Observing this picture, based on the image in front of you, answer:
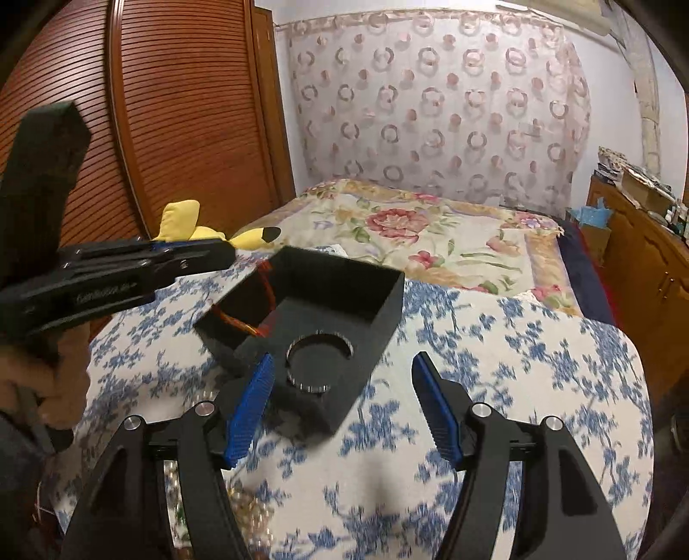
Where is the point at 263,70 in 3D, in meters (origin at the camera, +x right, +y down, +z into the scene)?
(-0.399, -1.100, 0.937)

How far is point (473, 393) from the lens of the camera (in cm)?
17.7

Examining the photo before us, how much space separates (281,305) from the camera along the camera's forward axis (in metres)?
0.277

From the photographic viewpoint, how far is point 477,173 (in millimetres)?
1630

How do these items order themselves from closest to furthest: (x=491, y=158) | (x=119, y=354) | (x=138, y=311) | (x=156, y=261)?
(x=156, y=261), (x=119, y=354), (x=138, y=311), (x=491, y=158)

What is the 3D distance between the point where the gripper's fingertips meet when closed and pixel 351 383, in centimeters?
4.4

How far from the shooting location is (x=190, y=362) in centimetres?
23.0

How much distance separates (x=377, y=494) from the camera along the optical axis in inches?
5.17

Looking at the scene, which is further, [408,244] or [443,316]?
[408,244]

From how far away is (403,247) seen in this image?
891 millimetres

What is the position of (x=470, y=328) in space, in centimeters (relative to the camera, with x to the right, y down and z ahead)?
(11.9, 3.5, 22.8)

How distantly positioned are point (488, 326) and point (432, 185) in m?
1.896

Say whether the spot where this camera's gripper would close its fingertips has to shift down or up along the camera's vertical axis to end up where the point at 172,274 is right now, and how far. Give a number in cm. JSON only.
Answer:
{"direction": "up", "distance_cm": 4.5}

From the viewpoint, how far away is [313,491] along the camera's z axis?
0.136m

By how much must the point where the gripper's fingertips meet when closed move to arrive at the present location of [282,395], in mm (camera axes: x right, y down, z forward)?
(-41, 31, 31)

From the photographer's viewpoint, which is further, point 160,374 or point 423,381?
point 160,374

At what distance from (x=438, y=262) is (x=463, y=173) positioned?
130.6cm

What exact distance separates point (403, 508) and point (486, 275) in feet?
2.468

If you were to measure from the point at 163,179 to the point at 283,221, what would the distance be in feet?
1.690

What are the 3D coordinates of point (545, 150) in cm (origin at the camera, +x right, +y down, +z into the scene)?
(141.5, -97.5, 125.2)

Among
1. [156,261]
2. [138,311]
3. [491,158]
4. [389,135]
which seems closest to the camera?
[156,261]

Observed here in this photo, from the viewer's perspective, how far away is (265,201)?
1268 millimetres

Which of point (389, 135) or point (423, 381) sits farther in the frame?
point (389, 135)

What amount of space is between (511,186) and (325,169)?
4.983 ft

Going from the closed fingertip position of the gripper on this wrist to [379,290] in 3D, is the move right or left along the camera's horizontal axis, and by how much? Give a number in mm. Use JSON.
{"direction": "right", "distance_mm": 30}

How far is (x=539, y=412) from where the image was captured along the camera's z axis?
14.9 centimetres

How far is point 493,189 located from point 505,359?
192.6cm
